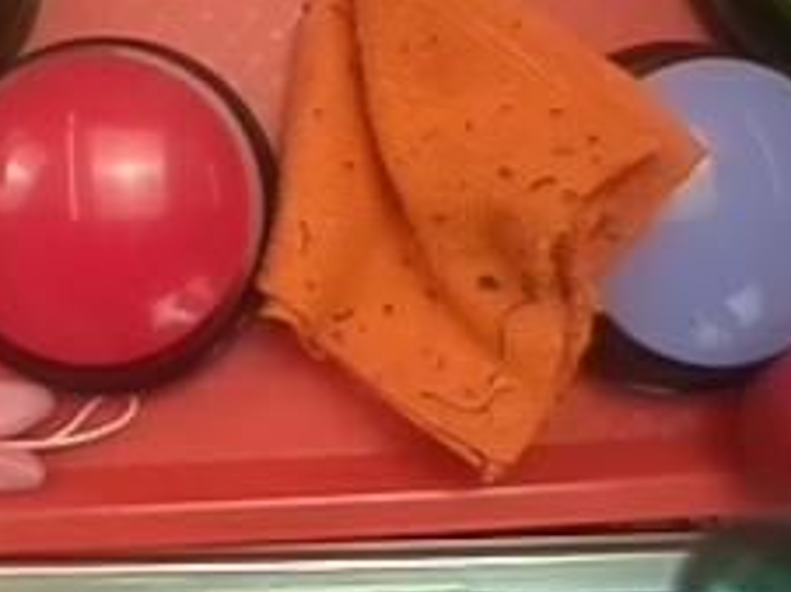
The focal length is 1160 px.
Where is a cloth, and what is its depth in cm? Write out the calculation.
Pixel: (474, 162)
Edge pixels: (312, 352), (554, 21)
Span in the image = √((554 - 312)² + (352 - 21)²) = 410 px
Physical span ≈ 9.3 cm
Depth = focal length × physical span / span in the image = 1160 × 9.3 / 410 = 26.3 cm
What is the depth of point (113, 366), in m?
0.28
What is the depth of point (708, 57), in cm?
28.3
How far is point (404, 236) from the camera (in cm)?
27.5
